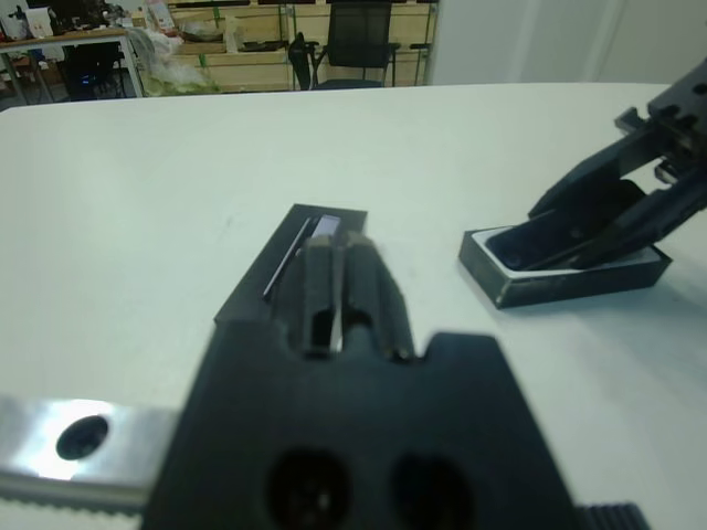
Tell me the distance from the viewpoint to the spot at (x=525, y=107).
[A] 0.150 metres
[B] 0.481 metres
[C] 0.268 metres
[B]
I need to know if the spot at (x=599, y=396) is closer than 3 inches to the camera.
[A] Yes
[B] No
[B]
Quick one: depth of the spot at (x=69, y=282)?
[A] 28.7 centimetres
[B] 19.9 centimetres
[B]
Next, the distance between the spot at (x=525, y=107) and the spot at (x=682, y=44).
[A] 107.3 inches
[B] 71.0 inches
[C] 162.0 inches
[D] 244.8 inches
[B]
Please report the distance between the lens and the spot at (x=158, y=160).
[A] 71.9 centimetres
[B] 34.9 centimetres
[B]
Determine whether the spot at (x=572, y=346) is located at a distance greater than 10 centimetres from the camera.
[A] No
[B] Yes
[B]
